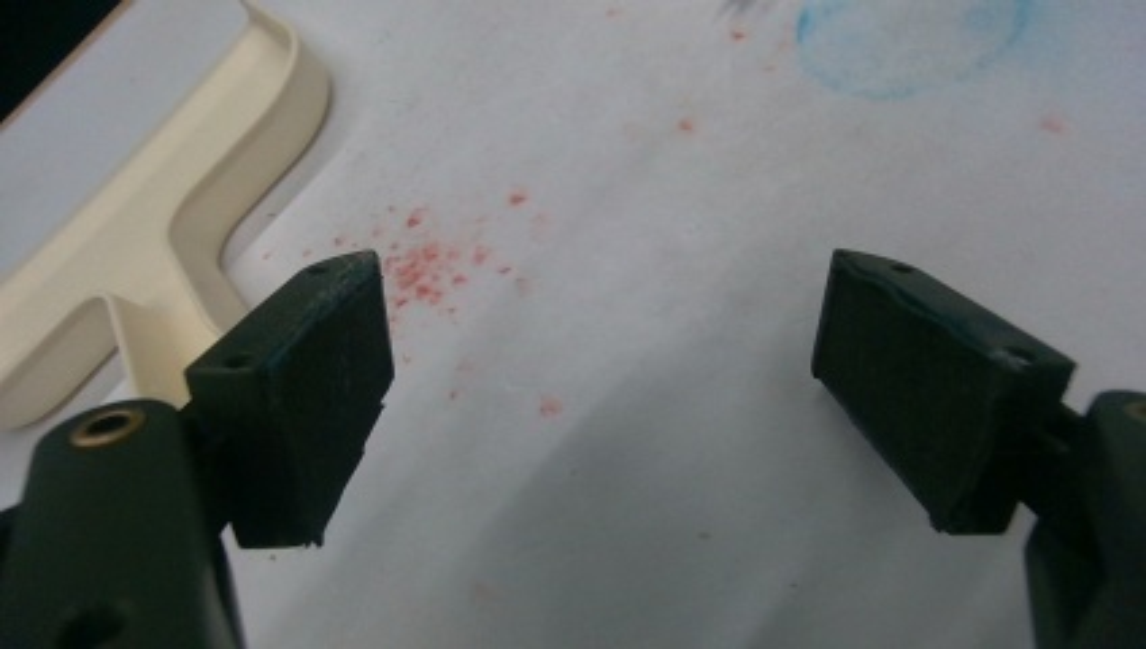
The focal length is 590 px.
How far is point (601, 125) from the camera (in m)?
0.152
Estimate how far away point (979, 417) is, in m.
0.066
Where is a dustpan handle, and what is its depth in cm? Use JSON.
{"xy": [147, 258], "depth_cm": 20.8}
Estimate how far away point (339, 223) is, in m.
0.176
